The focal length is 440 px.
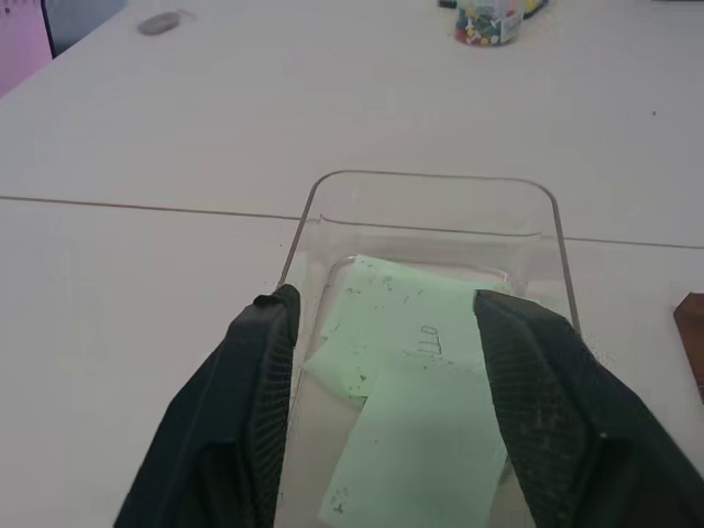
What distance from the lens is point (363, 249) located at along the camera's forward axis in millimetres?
244

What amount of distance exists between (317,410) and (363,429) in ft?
0.07

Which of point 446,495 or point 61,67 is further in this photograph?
point 61,67

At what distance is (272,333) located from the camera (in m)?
0.08

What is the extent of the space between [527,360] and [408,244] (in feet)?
0.57

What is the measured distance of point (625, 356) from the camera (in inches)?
7.32

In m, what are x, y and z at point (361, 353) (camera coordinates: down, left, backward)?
(0.039, -0.004, -0.193)

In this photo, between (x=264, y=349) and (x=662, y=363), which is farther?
(x=662, y=363)

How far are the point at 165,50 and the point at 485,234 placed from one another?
41.8 cm

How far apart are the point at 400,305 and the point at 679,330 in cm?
12.4

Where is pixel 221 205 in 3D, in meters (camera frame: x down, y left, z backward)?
(-0.039, 0.083, -0.275)

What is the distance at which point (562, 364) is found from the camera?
0.07 metres

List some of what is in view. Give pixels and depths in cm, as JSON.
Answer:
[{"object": "green note", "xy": [425, 381], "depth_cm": 18.0}]

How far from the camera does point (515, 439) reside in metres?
0.08

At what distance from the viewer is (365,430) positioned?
16.9 centimetres

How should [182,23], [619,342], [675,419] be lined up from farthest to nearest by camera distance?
[182,23] → [619,342] → [675,419]

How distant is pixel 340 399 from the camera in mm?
180

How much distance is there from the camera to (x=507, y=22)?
0.39m
